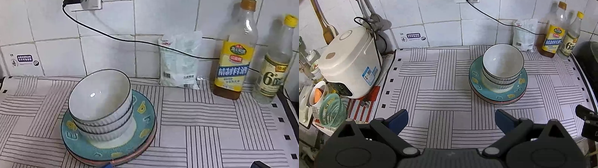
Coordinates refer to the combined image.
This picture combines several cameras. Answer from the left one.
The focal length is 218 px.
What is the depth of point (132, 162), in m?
0.410
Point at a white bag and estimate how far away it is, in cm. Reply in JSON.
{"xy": [182, 62], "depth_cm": 51.2}
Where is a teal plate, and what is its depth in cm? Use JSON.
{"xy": [144, 117], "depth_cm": 45.1}
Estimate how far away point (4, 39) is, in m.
0.462
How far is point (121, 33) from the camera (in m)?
0.503
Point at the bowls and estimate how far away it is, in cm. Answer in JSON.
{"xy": [100, 107], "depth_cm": 39.0}
